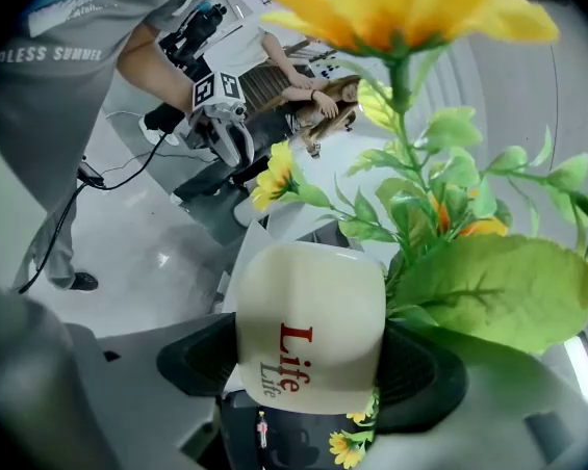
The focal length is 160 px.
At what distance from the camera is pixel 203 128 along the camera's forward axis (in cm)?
25.4

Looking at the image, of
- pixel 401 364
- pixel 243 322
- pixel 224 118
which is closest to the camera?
pixel 401 364

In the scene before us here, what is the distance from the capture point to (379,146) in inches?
66.70

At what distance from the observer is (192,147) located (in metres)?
0.284

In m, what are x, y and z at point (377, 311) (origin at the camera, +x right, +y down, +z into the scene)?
(0.036, 0.033, 0.058)

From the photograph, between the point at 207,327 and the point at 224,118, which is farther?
the point at 224,118

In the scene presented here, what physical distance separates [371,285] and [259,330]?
5.4 cm

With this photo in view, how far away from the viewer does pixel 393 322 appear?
61 mm

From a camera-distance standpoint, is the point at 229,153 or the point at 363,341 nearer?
the point at 363,341

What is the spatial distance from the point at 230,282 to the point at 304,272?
26.96 inches

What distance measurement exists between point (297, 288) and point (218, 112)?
0.339 meters

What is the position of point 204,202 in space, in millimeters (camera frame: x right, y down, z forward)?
(-795, -294, 1301)

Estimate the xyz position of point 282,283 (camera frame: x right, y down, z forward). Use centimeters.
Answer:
(-0.5, 2.1, 6.6)

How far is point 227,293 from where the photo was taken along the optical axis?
2.005 ft

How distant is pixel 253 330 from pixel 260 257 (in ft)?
0.114

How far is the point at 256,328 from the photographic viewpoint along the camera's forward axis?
6.5cm

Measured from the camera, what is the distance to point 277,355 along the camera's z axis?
0.060m

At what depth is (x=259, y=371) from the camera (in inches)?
2.46

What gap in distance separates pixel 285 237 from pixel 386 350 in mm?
1461

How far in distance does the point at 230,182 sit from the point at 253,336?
6.474ft

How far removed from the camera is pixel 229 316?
0.239ft

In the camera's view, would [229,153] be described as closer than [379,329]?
No

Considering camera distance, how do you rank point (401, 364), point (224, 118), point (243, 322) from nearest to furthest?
point (401, 364) < point (243, 322) < point (224, 118)
